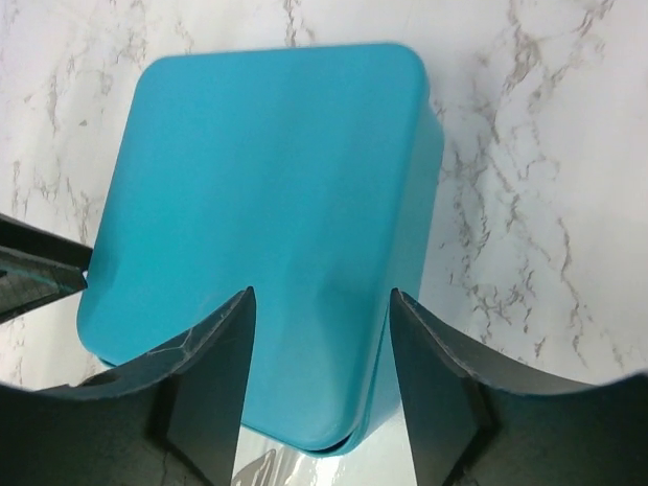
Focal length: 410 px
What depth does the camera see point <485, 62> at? Point <485, 62> is at a depth of 22.3 cm.
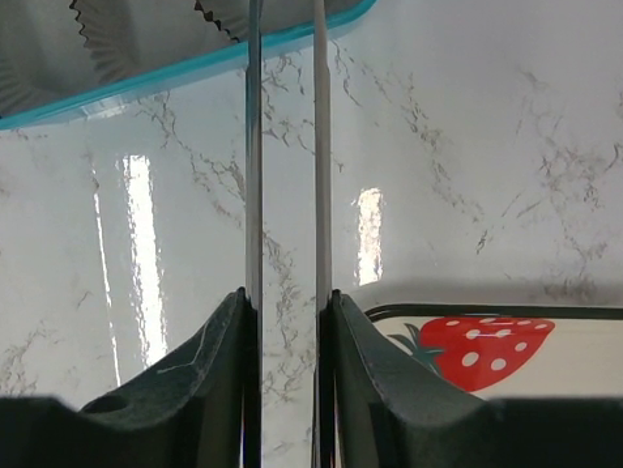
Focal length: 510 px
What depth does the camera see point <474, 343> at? Point <474, 343> is at a depth of 28.5 cm.
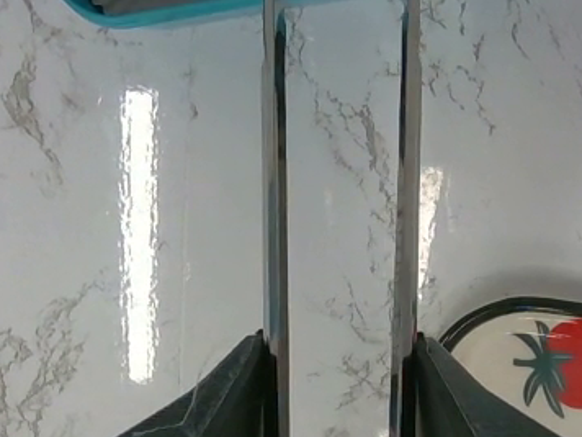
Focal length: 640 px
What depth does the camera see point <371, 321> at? Point <371, 321> is at a depth of 30.0 cm.
